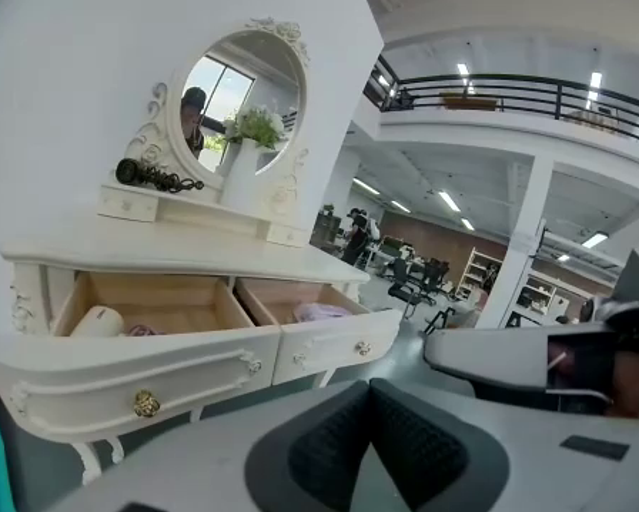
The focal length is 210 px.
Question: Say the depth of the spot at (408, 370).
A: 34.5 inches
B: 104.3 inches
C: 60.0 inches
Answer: C

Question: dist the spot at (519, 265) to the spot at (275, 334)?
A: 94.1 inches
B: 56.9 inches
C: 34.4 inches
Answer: A

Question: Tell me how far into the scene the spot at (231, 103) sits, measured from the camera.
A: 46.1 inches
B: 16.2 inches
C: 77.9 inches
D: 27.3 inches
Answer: D

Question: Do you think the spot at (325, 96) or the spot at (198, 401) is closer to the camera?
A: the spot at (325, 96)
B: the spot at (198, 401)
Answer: B

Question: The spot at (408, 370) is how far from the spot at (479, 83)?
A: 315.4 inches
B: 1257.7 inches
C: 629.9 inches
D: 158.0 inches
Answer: D

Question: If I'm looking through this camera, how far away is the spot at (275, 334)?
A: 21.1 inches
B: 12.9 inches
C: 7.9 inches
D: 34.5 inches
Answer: B

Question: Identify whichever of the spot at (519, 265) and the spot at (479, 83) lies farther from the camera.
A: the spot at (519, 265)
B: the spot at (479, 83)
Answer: B

